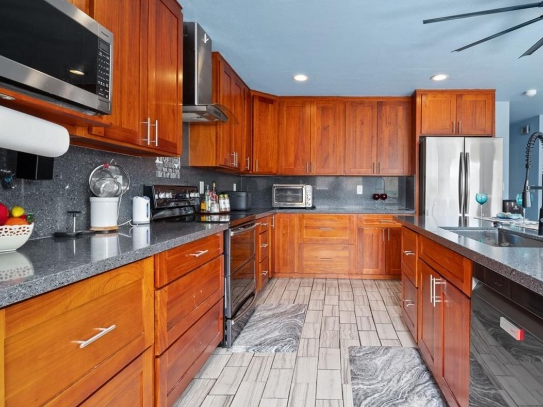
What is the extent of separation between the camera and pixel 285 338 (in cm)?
237

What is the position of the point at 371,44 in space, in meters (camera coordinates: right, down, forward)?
(0.87, -1.37, 2.56)

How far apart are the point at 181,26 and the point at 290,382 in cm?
238

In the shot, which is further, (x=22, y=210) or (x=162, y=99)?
(x=162, y=99)

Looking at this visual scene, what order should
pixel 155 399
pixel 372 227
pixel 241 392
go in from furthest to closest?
pixel 372 227, pixel 241 392, pixel 155 399

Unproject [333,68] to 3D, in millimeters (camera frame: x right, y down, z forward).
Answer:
(669, -1411, 3174)

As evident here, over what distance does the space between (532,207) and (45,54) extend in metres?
6.70

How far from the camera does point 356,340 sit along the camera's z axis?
2.28 m

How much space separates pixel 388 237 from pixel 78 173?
318 centimetres

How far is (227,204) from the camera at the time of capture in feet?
11.5

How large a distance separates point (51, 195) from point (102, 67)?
0.68 m

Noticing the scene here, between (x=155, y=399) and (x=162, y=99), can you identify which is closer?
(x=155, y=399)

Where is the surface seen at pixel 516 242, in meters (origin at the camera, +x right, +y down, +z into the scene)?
(1.29, 0.21, 1.48)

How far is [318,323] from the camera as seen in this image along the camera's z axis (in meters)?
2.62

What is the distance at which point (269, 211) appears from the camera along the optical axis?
3759 millimetres

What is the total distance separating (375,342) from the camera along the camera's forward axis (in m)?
2.23

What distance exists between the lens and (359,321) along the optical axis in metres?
2.62

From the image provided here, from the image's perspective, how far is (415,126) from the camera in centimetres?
374

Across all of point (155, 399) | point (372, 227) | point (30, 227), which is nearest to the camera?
point (30, 227)

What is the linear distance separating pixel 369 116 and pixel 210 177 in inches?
87.0

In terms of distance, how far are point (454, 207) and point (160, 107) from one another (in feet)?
10.8

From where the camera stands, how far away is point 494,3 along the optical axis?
72.4 inches

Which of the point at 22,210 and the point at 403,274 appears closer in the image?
the point at 22,210
